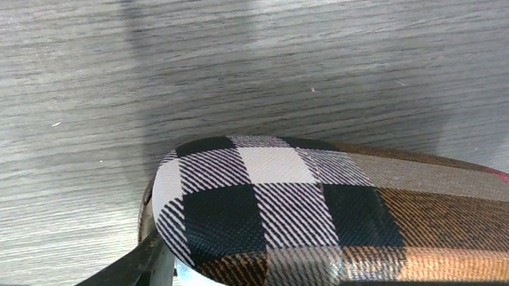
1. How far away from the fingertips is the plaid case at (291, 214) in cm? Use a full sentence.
The Euclidean distance from the gripper fingertips to the plaid case at (291, 214) is 6.4 cm.
